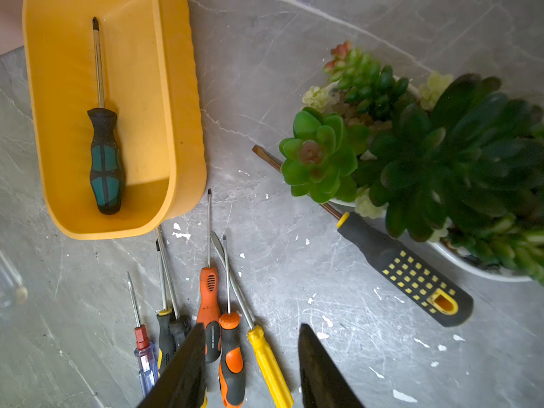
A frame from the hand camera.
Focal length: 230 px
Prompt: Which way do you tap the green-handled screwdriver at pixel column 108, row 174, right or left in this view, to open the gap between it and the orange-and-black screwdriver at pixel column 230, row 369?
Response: left

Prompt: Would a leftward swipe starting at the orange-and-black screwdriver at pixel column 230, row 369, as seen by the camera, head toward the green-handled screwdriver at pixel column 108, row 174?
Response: yes

